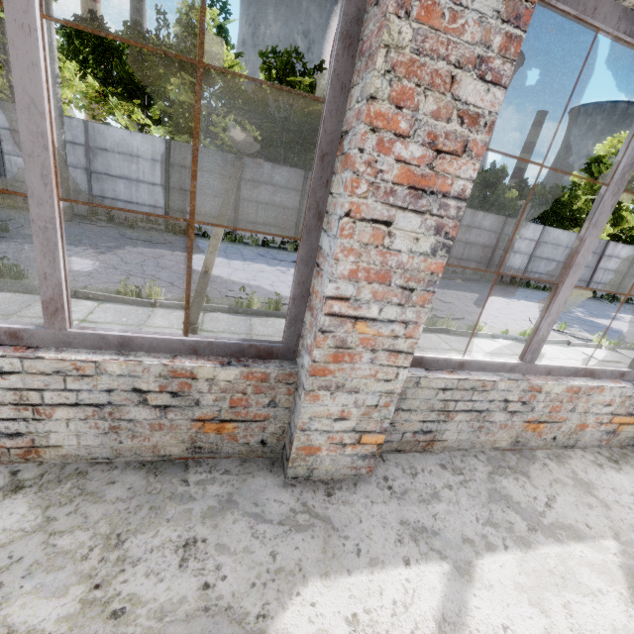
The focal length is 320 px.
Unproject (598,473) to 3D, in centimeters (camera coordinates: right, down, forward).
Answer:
(241, 133, 271)

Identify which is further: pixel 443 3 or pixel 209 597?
pixel 209 597

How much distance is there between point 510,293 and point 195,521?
18.8 metres

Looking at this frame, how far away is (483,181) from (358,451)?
1029 inches

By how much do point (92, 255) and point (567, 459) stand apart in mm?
11179

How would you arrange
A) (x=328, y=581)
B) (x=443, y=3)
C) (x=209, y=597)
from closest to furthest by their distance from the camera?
(x=443, y=3)
(x=209, y=597)
(x=328, y=581)

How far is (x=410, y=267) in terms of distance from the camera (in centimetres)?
161

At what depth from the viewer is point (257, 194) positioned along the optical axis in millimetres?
15047

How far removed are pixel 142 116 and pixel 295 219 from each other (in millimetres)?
9382

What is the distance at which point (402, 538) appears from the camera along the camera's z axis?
1.82 m

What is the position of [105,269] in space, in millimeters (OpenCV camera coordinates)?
(-5504, -1225, 8250)

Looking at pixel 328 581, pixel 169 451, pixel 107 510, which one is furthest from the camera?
pixel 169 451

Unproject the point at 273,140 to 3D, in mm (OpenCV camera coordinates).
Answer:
(-2447, -10041, 18000)

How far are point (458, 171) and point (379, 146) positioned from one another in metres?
0.41

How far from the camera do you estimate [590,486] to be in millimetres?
2531

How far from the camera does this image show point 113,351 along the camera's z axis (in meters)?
1.75

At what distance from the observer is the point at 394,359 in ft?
5.97

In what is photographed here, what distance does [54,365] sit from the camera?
63.3 inches

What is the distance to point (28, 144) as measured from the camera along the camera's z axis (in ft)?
4.37

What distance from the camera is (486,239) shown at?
1877cm

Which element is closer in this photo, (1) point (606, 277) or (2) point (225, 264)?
(2) point (225, 264)

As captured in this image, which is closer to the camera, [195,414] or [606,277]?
[195,414]

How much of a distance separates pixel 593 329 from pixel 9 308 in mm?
18299
